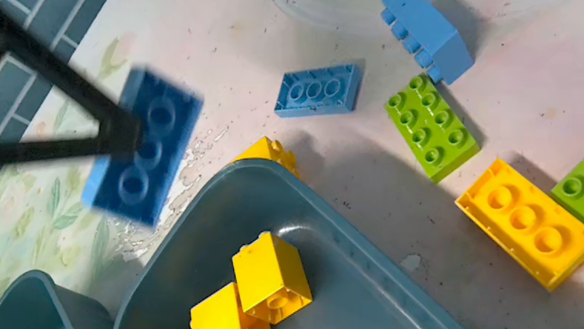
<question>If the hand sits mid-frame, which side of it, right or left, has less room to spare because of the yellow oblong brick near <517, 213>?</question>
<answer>Right.</answer>
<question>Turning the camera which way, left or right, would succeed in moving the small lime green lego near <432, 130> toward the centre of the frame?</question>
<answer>Right.</answer>
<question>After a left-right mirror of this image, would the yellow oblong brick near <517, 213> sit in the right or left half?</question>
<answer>Left.</answer>
